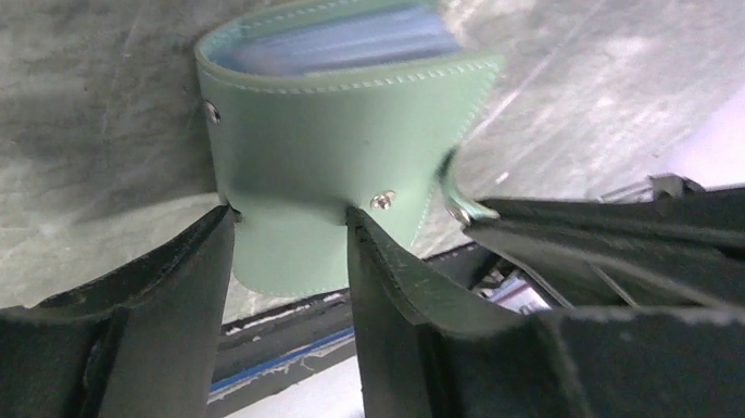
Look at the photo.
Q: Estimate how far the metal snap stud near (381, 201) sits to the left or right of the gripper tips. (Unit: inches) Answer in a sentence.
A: Laterally, the metal snap stud near (381, 201) lies away from the gripper tips by 1.2 inches right.
